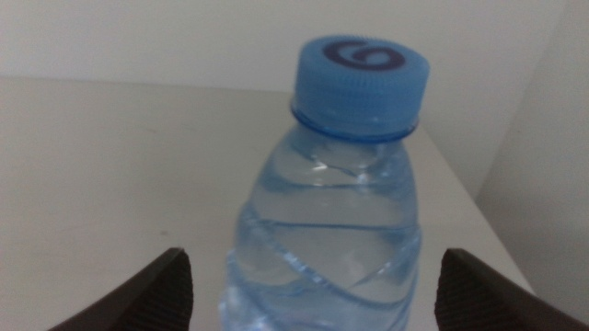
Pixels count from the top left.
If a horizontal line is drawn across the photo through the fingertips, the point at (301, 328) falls below it.
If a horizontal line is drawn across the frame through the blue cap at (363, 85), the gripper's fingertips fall below it.
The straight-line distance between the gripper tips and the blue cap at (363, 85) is 0.359 m.
